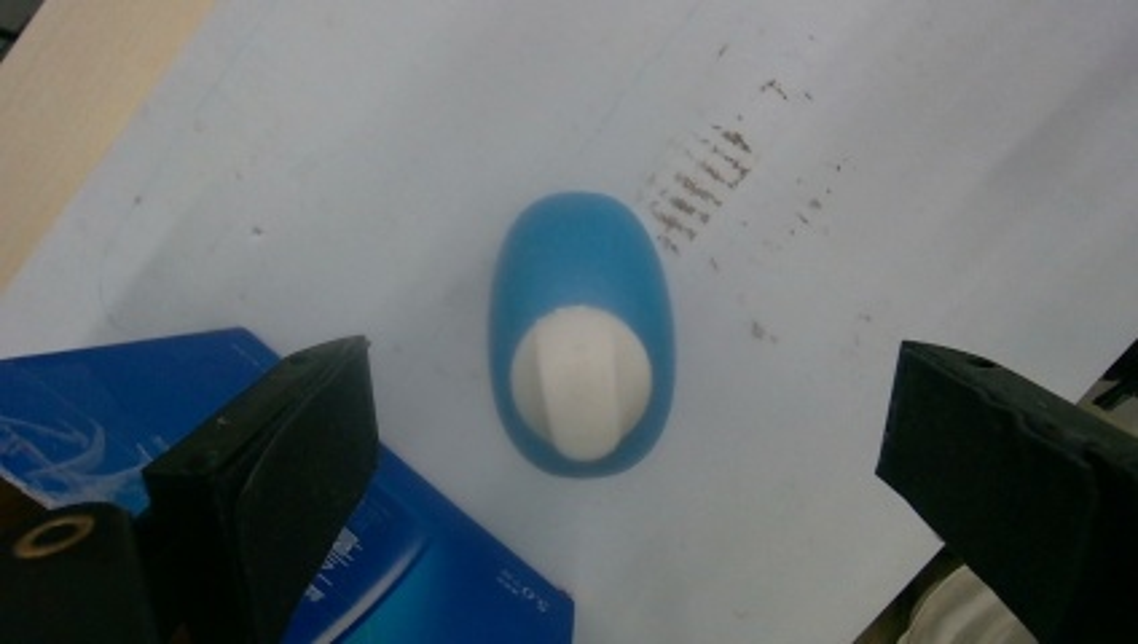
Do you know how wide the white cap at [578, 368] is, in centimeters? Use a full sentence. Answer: The white cap at [578, 368] has a width of 3.2 centimeters.
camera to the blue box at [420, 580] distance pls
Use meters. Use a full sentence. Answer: The camera is separated from the blue box at [420, 580] by 0.254 meters.
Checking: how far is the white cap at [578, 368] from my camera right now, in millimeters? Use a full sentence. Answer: In this image, the depth of the white cap at [578, 368] is roughly 127 millimeters.
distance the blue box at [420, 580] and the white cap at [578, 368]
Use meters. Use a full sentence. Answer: As the crow flies, the blue box at [420, 580] to the white cap at [578, 368] is 0.177 meters.
